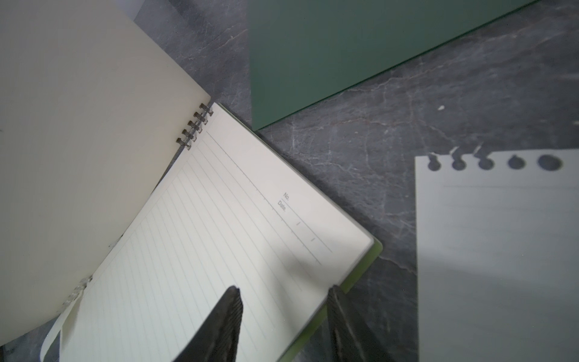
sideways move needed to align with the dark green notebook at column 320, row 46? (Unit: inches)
Close to 1.1 inches right.
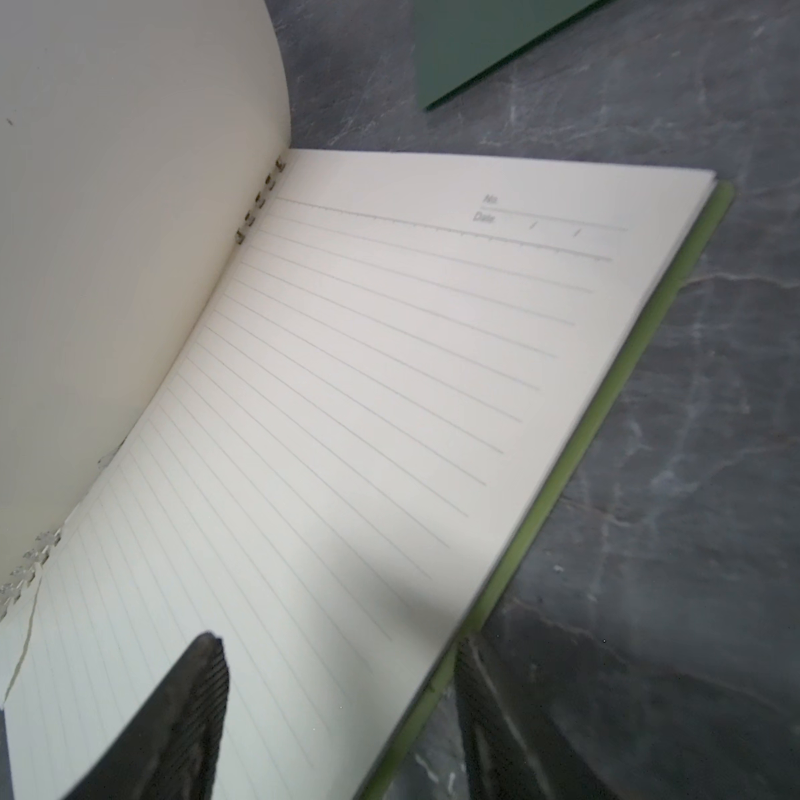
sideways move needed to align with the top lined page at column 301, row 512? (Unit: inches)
Close to 0.5 inches left.
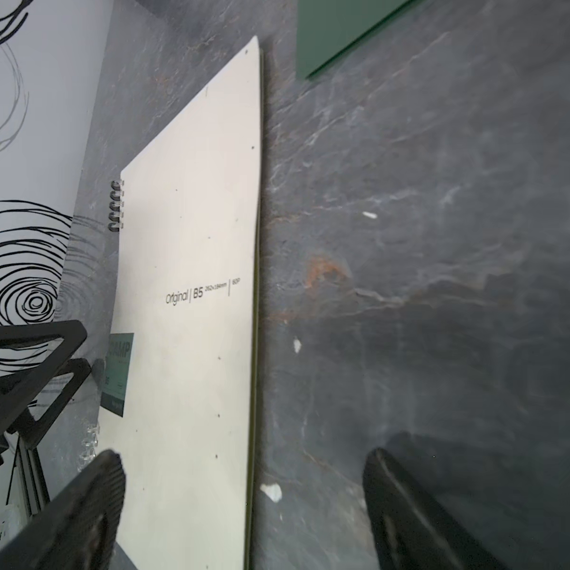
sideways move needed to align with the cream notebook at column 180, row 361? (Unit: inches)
Close to 1.5 inches left.
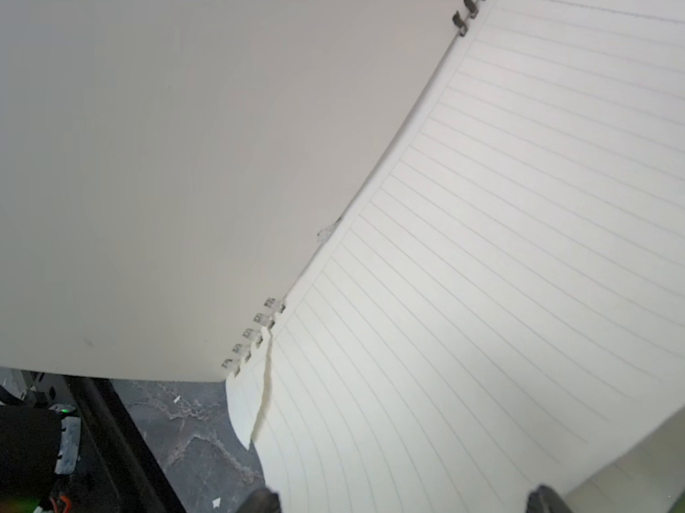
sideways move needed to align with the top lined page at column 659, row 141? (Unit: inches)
Close to 3.4 inches right.
